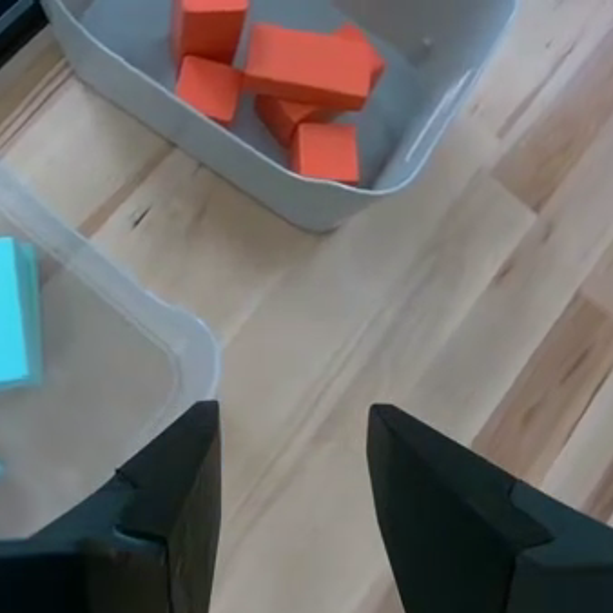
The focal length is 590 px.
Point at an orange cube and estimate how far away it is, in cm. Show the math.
Pixel: (323, 153)
Endpoints: (292, 154), (356, 154)
Size in the image = 356 - 292 = 64 px
True size ≈ 3.2 cm
Depth = focal length × true size / size in the image = 590 × 3.2 / 64 = 29.5 cm
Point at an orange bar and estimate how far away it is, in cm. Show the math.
Pixel: (309, 66)
Endpoints: (248, 57), (371, 78)
Size in the image = √((371 - 248)² + (78 - 57)²) = 125 px
True size ≈ 5.9 cm
Depth = focal length × true size / size in the image = 590 × 5.9 / 125 = 27.8 cm
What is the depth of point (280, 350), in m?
0.302
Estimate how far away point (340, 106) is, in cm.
28.5
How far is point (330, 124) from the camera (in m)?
0.293
